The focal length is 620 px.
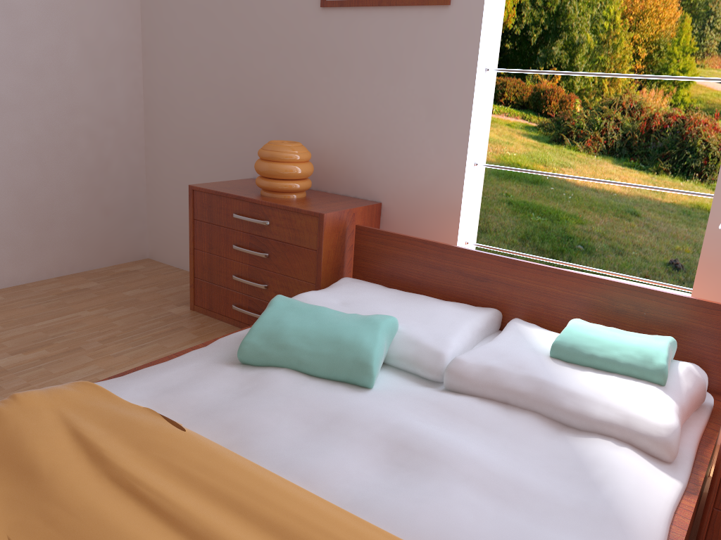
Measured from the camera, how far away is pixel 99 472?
126 cm

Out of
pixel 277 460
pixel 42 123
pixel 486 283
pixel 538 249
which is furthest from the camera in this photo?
pixel 538 249

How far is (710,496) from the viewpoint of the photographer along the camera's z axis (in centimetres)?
155

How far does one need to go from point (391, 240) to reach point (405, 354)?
28.4 inches

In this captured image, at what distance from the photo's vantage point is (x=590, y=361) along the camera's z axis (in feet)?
5.73

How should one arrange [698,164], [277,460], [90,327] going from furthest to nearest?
[698,164], [90,327], [277,460]

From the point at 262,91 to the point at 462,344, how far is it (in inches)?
69.6

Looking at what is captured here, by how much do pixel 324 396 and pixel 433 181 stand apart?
1269 mm

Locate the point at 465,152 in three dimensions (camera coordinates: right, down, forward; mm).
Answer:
(421, -472, 2514)

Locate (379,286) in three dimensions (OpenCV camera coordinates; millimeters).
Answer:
(74, 63, 2396)

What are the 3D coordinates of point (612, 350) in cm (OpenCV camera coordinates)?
(70, 22, 174)

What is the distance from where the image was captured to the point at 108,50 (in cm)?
339

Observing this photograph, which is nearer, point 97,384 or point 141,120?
point 97,384

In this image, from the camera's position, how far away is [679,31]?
3794 millimetres

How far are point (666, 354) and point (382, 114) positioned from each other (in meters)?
1.54

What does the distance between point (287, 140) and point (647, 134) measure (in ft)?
8.16

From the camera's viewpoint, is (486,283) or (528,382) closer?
(528,382)

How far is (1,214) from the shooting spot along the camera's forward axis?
10.2 ft

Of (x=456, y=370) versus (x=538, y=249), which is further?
(x=538, y=249)

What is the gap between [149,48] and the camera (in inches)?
138

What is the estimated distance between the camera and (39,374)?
2.34 meters

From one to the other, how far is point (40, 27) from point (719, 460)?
11.0 feet

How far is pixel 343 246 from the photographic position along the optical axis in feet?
8.61
